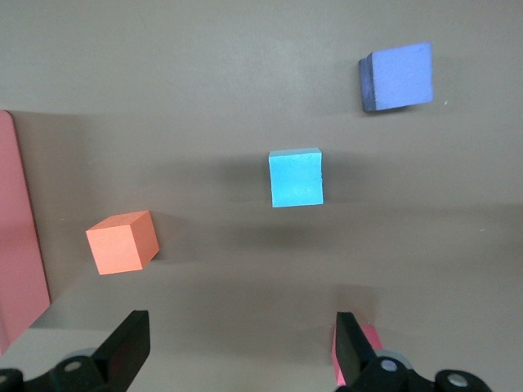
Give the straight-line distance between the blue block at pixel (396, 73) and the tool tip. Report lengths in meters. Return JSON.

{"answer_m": 0.289}

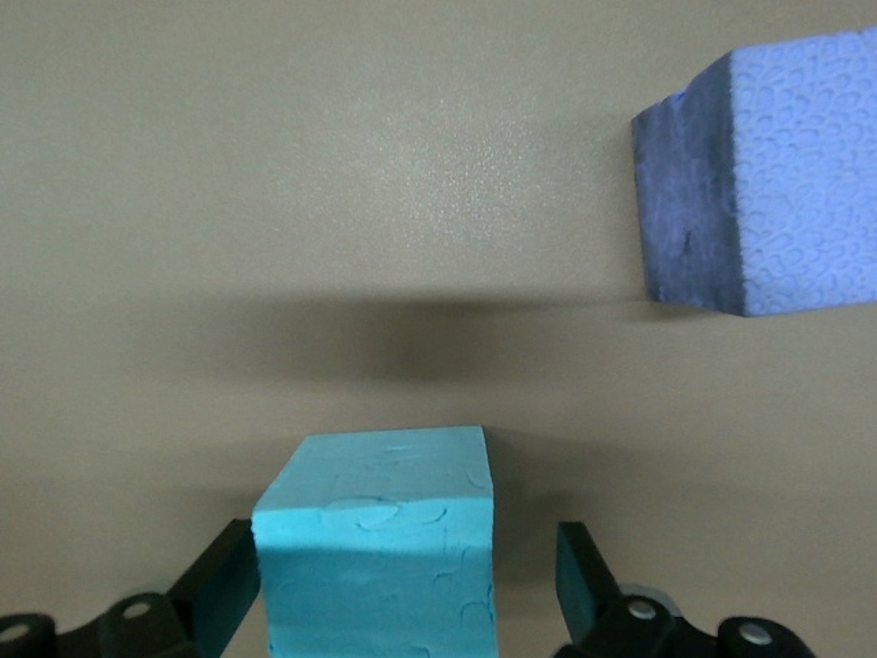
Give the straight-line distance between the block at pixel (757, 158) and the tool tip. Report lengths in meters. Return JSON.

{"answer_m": 0.137}

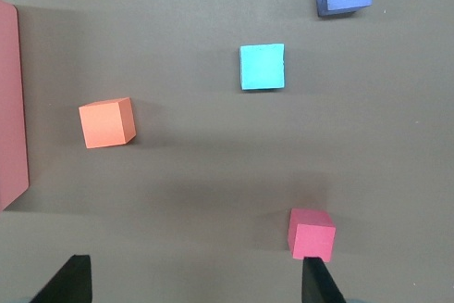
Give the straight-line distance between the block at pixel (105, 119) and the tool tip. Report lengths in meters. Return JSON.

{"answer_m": 0.393}

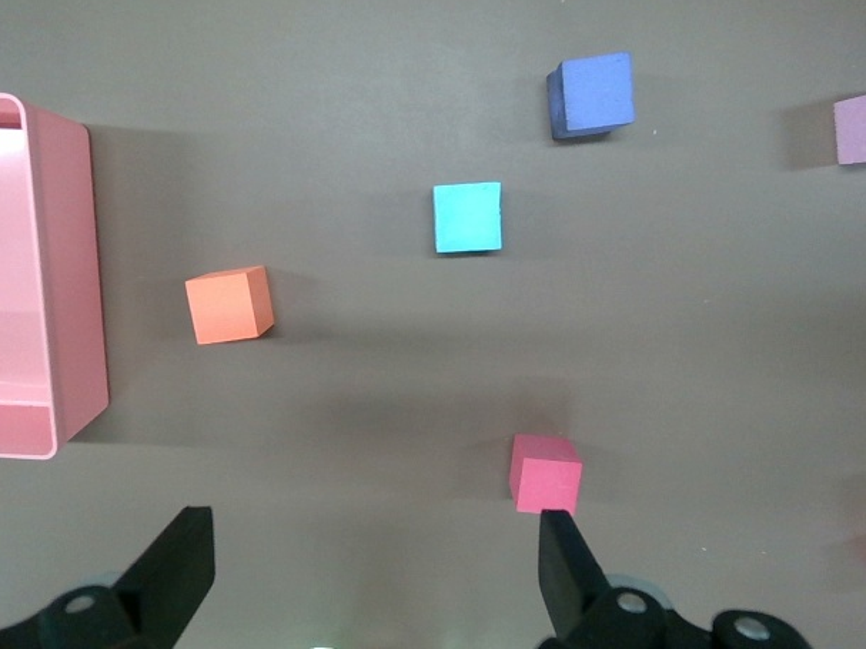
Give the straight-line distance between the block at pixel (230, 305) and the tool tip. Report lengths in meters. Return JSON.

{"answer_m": 0.395}

